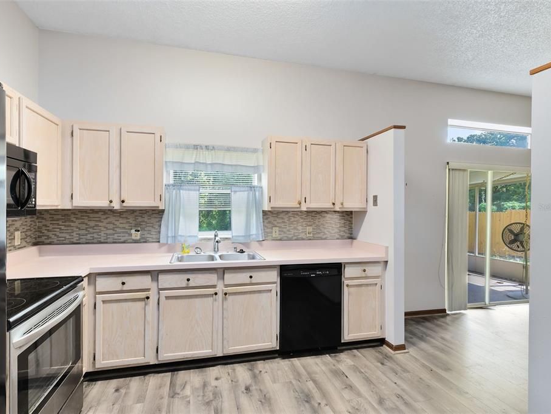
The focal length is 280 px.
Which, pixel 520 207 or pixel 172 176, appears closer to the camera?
pixel 172 176

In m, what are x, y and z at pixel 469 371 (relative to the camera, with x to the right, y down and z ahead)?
(1.72, 1.47, 2.56)

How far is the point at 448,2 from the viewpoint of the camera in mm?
2385

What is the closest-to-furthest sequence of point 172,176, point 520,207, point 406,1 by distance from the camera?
point 406,1
point 172,176
point 520,207

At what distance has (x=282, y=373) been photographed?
240 centimetres

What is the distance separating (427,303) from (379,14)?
3.50 meters

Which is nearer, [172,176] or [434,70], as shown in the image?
[172,176]

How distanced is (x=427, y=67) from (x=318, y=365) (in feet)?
11.8

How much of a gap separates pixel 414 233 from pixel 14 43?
186 inches

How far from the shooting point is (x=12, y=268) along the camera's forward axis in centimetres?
213

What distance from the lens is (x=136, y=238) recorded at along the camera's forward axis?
282 cm

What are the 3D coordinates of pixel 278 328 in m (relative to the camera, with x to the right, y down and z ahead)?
(0.02, 1.15, 2.63)

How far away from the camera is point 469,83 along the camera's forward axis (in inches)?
155

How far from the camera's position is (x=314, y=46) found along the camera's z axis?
9.83 ft

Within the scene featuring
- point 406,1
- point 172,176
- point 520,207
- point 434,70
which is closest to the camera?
point 406,1

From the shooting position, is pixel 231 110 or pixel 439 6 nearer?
pixel 439 6

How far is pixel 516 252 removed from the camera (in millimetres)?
4346

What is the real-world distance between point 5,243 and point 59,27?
9.00ft

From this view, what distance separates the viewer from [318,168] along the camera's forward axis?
3.12 m

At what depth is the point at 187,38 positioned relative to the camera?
2.82 meters

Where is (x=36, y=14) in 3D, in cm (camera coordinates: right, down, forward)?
(-218, -175, 241)

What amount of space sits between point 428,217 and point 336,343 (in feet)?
7.20

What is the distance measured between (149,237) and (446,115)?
4.18m
